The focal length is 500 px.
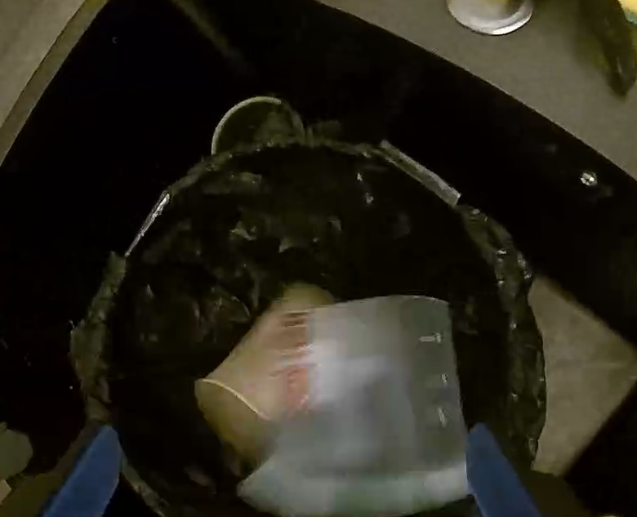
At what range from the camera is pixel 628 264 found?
0.670 feet

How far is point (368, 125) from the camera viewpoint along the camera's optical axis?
0.977 feet

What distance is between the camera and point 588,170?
6.85 inches

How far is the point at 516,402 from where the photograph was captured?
0.196 meters

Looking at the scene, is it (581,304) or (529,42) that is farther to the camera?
(581,304)

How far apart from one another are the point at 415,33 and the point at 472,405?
0.547ft

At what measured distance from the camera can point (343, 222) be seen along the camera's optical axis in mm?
332

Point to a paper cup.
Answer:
[238, 400]

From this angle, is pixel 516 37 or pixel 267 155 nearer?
pixel 516 37

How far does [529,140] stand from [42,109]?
26.5 cm

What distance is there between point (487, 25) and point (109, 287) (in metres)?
0.244

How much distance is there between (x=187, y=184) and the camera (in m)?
0.276

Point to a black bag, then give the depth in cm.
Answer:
(149, 278), 29.9 cm

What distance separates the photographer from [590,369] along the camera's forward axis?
302 mm

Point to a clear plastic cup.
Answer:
(377,400)

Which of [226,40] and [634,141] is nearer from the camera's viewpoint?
[634,141]

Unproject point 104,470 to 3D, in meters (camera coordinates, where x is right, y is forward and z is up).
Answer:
(-0.046, 0.095, -0.045)

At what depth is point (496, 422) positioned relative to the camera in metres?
0.204

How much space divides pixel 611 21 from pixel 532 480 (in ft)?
0.510

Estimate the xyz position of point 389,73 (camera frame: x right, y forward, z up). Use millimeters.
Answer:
(34, 225, 87)
